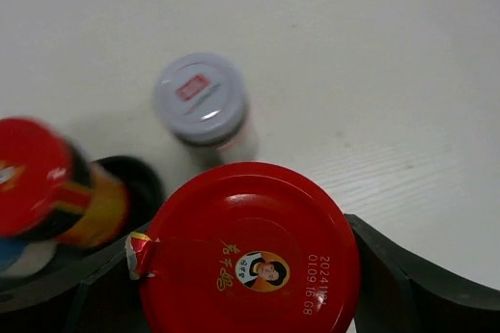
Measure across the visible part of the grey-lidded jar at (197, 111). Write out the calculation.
Actual size ≈ 5.6 cm
Edges: (163, 120), (247, 100)
Size in the image = √((247 − 163)² + (120 − 100)²) = 86 px
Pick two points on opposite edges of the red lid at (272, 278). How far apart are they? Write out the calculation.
Actual size ≈ 5.9 cm
Edges: (146, 262), (358, 289)
Size in the image = √((358 − 146)² + (289 − 262)²) = 214 px
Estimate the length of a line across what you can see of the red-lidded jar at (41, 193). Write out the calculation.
Actual size ≈ 6.3 cm
Edges: (36, 239), (49, 128)
Size in the image = √((49 − 36)² + (239 − 128)²) = 112 px
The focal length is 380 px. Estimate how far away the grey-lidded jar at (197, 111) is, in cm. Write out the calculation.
Depth = focal length × actual size / size in the image = 380 × 5.6 / 86 = 24.7 cm
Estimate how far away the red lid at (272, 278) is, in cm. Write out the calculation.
Depth = focal length × actual size / size in the image = 380 × 5.9 / 214 = 10.5 cm
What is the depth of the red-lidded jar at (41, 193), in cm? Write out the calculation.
Depth = focal length × actual size / size in the image = 380 × 6.3 / 112 = 21.4 cm
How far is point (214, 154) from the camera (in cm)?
27.7
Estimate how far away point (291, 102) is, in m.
0.347
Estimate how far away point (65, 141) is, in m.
0.222
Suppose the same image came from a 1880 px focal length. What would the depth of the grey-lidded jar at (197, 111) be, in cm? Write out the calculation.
Depth = focal length × actual size / size in the image = 1880 × 5.6 / 86 = 122.4 cm
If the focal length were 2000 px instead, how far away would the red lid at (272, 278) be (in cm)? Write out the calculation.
Depth = focal length × actual size / size in the image = 2000 × 5.9 / 214 = 55.1 cm
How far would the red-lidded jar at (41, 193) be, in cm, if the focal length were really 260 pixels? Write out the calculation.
Depth = focal length × actual size / size in the image = 260 × 6.3 / 112 = 14.6 cm
